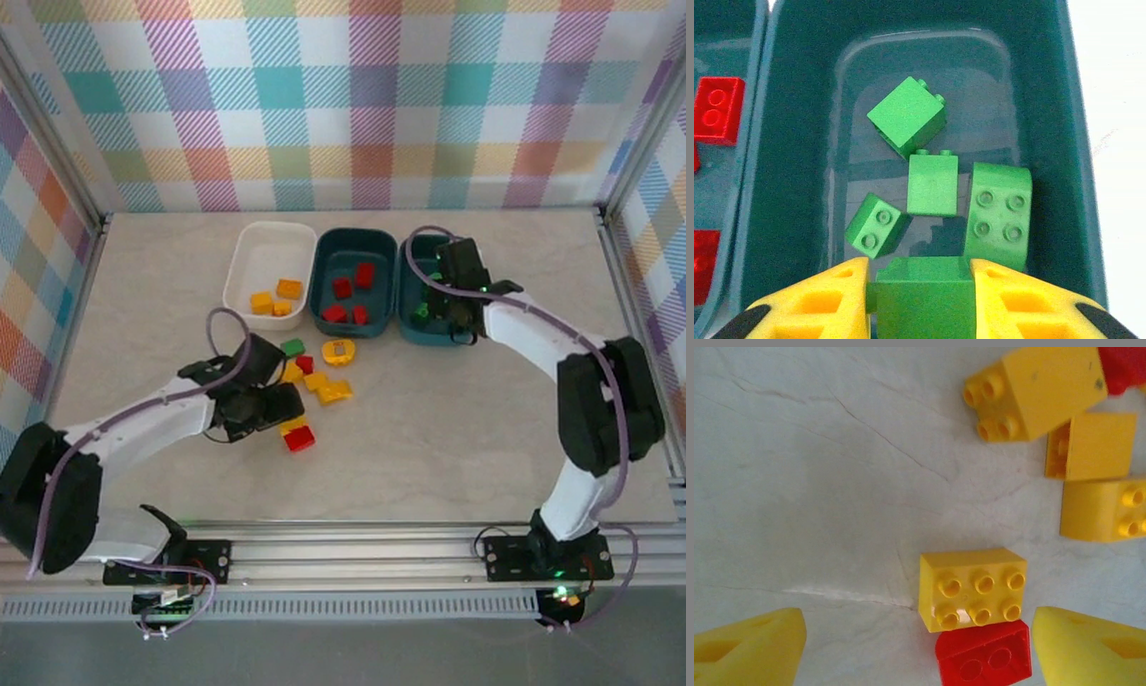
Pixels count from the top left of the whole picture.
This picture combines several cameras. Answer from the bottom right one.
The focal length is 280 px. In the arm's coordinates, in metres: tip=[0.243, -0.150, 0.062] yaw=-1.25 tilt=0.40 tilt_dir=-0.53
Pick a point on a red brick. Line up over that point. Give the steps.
Red brick: pixel (983, 658)
Where the gripper would land: (889, 574)
Offset right in the picture ≈ 0.041 m
Offset up in the picture ≈ -0.040 m
Picture right, in the arm's axes = (cos(yaw), sin(yaw)) = (cos(-1.25), sin(-1.25)) = (0.315, -0.949)
Picture up, in the arm's axes = (-sin(yaw), cos(yaw)) = (0.949, 0.315)
Move = offset right × picture right + offset up × picture up = 0.041 × (0.315, -0.949) + (-0.040) × (0.949, 0.315) = (-0.025, -0.052) m
Target = tip + move = (0.243, -0.150) + (-0.025, -0.052) = (0.218, -0.202) m
Length of the move = √((-0.025)² + (-0.052)²) = 0.058 m
Lined up before the move (within 0.02 m)? 0.058 ≥ 0.02, so no
